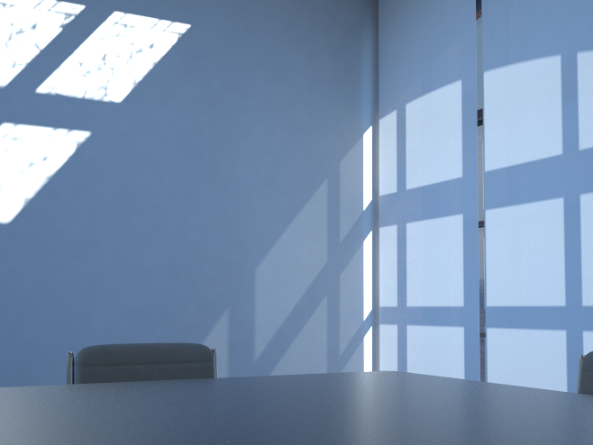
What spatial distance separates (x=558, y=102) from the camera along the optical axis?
4.57 m

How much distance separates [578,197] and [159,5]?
10.4 feet

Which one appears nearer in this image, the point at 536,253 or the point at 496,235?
the point at 536,253

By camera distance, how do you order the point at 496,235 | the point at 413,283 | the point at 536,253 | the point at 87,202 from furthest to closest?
the point at 413,283 > the point at 87,202 > the point at 496,235 > the point at 536,253

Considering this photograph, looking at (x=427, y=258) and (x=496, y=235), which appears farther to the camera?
(x=427, y=258)

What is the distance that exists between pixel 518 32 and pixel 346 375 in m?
2.92

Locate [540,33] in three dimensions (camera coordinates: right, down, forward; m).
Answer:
(1.46, -1.13, 4.74)

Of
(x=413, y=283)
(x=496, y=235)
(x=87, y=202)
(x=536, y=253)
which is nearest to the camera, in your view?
(x=536, y=253)

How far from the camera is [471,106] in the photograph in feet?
17.4

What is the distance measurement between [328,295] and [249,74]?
1.77 metres

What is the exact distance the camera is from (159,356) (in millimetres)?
2975

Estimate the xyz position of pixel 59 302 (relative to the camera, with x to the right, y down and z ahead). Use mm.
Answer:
(-1529, 517, 5234)

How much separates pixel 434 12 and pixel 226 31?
1.52 metres

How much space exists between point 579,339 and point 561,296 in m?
0.27

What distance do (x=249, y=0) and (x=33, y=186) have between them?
2.11 metres

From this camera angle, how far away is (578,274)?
14.3ft

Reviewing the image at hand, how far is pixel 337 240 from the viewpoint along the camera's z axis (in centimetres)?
619

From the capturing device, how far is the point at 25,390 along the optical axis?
93.9 inches

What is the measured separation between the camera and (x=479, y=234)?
19.7 ft

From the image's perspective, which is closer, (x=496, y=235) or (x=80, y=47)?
(x=496, y=235)

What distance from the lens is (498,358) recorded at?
16.1 feet

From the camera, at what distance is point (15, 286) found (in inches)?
202

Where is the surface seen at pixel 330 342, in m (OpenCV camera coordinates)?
(0.26, 0.92, 6.08)
